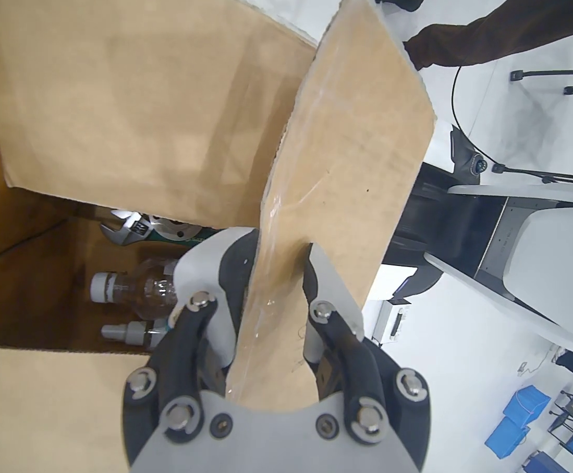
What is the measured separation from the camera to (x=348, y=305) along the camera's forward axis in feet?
0.315

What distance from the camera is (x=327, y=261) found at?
0.121 metres

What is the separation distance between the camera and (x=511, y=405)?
259.4cm

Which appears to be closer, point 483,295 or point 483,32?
point 483,295

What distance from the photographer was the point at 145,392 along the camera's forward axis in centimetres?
6.4

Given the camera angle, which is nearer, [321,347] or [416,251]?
[321,347]

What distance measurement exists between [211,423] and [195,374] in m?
0.015

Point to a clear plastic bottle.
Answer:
(145,288)

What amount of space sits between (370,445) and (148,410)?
0.058 metres

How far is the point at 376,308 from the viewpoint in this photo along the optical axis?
1359 mm

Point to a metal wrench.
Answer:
(126, 230)

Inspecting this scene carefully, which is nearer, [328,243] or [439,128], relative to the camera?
[328,243]

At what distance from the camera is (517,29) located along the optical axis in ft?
1.944

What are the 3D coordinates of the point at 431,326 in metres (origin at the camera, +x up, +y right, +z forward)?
(-0.606, 0.982, 1.654)

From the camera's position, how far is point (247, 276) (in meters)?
0.115

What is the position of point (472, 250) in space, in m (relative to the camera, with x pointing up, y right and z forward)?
(-0.038, 0.504, 0.677)

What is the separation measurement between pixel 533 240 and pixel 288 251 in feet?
1.467

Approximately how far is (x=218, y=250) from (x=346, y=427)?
79 mm

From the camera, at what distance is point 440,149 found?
73.4 centimetres
